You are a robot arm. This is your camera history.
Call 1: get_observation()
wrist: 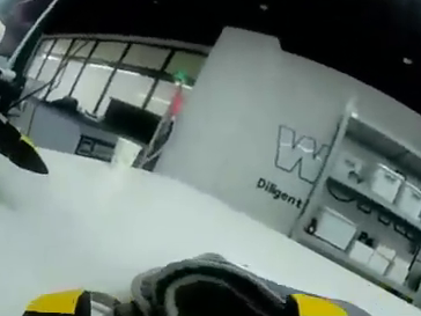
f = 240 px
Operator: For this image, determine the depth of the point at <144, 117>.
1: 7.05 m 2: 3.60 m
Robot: 2
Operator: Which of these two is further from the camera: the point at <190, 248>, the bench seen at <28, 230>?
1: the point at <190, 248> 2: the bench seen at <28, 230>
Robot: 1
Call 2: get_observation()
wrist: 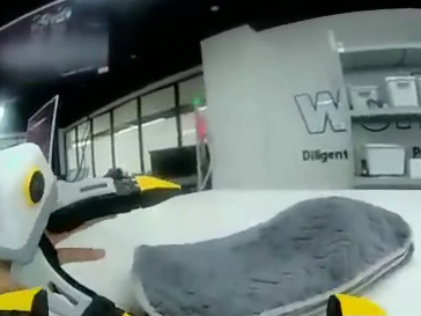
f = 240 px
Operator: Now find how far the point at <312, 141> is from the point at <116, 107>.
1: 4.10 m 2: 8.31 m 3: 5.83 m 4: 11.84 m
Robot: 1
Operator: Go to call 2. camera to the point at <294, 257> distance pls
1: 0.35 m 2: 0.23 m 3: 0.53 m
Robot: 2
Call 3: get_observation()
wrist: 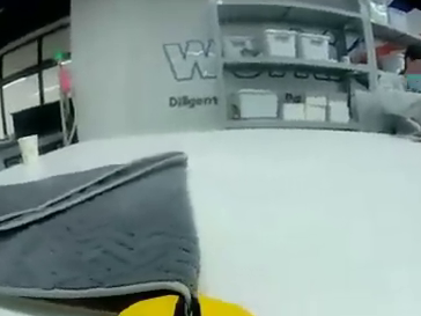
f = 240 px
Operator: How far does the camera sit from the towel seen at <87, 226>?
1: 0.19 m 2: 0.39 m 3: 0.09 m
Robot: 1
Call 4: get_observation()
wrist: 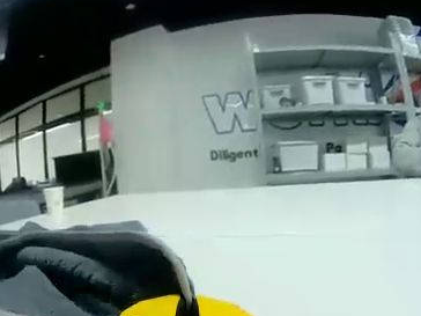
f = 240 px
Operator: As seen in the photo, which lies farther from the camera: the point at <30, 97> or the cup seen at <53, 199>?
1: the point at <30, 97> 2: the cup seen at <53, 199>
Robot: 1
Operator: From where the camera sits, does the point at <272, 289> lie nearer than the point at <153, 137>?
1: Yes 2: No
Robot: 1
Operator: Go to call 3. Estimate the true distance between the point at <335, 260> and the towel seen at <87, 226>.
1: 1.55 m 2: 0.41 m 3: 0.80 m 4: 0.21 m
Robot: 4
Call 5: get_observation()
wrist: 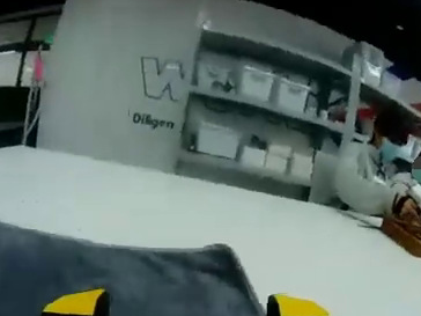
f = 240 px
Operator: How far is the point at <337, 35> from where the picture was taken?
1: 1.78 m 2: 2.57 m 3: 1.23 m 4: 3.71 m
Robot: 2
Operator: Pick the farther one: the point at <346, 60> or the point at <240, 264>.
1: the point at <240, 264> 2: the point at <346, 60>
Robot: 2
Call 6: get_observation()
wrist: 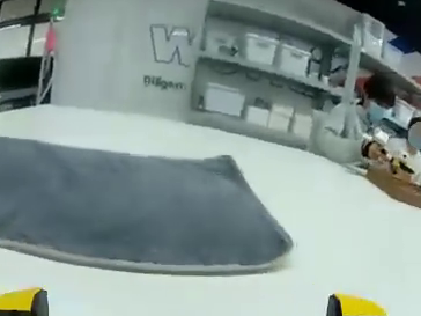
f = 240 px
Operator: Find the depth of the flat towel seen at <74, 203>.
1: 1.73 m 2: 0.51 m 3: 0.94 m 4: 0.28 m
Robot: 4
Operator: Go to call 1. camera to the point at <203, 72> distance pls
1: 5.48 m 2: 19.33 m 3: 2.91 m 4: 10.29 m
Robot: 3
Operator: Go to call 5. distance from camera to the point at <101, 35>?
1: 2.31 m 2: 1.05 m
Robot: 1
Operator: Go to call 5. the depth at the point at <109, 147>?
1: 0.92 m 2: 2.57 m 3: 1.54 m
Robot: 2
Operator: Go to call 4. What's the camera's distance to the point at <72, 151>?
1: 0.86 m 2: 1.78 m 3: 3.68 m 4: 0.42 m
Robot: 3
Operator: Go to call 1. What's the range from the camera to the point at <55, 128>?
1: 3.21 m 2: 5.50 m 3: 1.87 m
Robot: 3
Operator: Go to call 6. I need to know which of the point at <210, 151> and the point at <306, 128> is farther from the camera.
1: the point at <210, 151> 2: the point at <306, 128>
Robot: 2
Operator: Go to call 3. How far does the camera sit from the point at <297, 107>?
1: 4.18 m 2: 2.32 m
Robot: 2
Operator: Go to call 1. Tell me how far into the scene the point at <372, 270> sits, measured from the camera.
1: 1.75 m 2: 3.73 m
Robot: 1
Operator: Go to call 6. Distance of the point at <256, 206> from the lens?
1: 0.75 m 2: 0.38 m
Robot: 2
